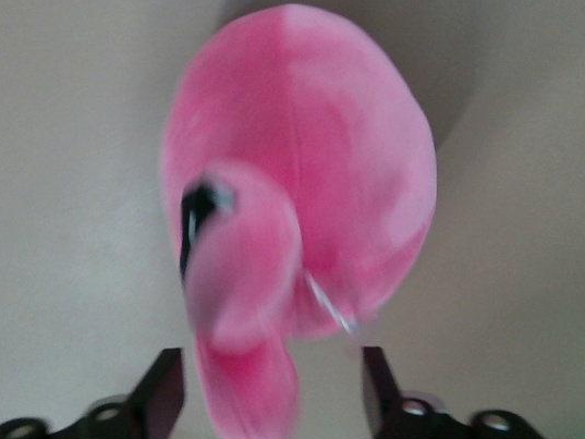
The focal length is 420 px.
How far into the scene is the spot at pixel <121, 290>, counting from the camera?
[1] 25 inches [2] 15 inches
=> [2]
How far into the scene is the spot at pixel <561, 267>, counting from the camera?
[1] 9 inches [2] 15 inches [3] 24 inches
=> [2]
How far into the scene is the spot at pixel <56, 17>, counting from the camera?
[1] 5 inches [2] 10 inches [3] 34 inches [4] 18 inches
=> [2]
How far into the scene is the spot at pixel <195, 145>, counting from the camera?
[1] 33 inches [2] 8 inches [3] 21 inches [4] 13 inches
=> [2]
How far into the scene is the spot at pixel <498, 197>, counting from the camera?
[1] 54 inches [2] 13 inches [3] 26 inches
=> [2]
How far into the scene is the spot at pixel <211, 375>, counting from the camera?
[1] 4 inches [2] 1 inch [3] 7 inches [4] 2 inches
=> [3]
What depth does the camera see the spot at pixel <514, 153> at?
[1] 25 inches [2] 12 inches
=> [2]
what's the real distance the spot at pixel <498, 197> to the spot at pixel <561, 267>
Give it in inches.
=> 4 inches
